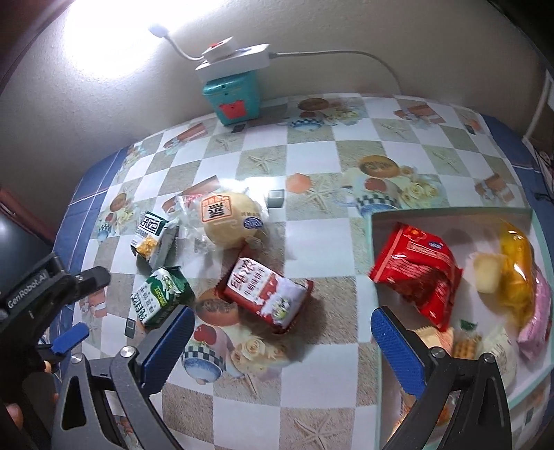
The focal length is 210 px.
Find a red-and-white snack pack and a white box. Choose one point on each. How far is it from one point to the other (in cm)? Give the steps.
Red-and-white snack pack: at (266, 295), depth ≈ 17.2 cm
White box: at (375, 221), depth ≈ 17.8 cm
Offset in the image plane ≈ 11.5 cm
Depth offset = 17.8 − 17.2 = 0.6 cm
Total distance = √(offset in the image plane² + depth offset²) = √(11.5² + 0.6²) = 11.5 cm
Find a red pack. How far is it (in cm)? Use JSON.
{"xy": [417, 275], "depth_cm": 13.8}
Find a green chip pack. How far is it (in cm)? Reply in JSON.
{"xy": [152, 238], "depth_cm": 21.9}
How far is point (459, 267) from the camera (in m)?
0.164
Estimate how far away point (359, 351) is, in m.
0.161
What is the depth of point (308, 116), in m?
0.300
